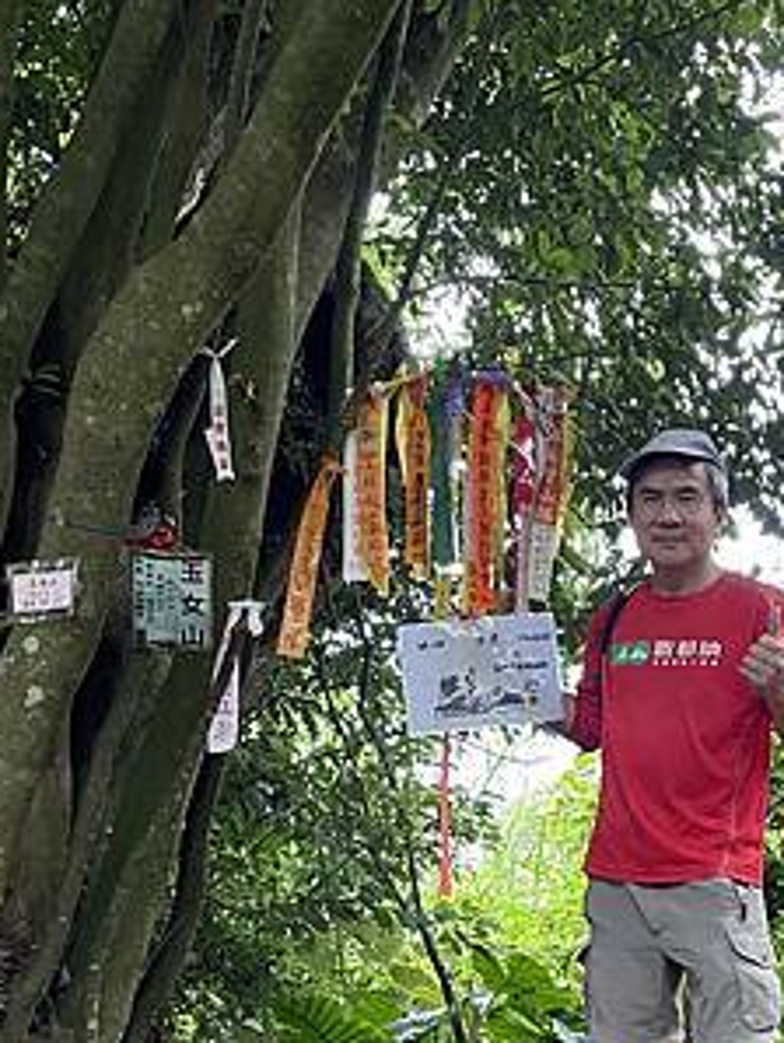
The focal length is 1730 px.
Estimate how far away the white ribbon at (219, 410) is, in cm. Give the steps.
Opposite edges: (211, 353), (222, 483)
Actual span ~ 26.0 cm
Span in pixels = sqrt((222 - 211)**2 + (483 - 353)**2) = 130 px
Distance = focal length * actual span / span in pixels = 1730 * 26.0 / 130 = 346.0 cm
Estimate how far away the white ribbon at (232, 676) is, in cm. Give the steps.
Opposite edges: (250, 598), (214, 757)
Actual span ~ 35.4 cm
Span in pixels = sqrt((250 - 214)**2 + (757 - 598)**2) = 163 px
Distance = focal length * actual span / span in pixels = 1730 * 35.4 / 163 = 375.7 cm
